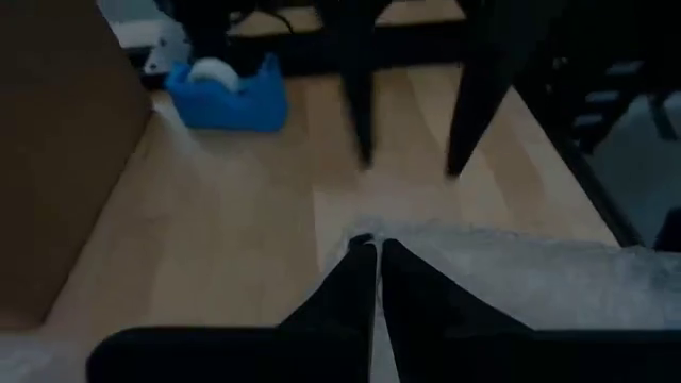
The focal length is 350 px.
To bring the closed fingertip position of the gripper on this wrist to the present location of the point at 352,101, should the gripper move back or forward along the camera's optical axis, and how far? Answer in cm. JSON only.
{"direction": "forward", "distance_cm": 2.3}

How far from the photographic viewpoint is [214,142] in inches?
14.58

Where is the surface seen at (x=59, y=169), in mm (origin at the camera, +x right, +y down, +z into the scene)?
(-226, -20, 270)

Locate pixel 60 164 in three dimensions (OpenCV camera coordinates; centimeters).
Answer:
(-22.6, -2.4, 27.2)

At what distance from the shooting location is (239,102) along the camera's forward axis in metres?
0.354

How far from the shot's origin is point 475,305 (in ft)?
0.211

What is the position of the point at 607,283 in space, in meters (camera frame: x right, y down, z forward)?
(0.184, 0.062, 0.237)

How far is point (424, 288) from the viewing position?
0.234ft

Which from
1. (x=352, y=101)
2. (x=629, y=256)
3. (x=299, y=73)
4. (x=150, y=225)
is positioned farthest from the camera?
(x=299, y=73)

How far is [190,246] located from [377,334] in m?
0.171

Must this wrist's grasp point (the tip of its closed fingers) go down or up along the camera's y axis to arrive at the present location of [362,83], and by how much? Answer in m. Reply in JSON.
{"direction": "up", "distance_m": 0.061}

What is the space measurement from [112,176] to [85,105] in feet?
0.222

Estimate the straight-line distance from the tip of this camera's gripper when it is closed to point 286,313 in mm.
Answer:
171

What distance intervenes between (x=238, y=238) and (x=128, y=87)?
21.1 centimetres

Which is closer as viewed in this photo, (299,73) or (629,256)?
(629,256)

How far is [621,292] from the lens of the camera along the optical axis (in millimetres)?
234

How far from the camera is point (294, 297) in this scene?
264 mm

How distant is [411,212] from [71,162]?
29.1cm

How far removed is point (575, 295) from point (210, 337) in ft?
0.888

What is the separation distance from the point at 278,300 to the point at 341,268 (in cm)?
19.8

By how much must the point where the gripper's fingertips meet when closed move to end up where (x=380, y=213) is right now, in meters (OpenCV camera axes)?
(0.023, -0.002, 0.200)

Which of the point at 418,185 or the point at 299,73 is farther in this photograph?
the point at 299,73

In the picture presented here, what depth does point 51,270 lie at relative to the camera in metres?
0.262

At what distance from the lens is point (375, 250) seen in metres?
0.097

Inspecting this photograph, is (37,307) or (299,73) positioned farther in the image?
(299,73)

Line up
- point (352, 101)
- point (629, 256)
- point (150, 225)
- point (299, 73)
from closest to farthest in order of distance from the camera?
1. point (352, 101)
2. point (629, 256)
3. point (150, 225)
4. point (299, 73)

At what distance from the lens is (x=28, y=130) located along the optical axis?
24.5cm
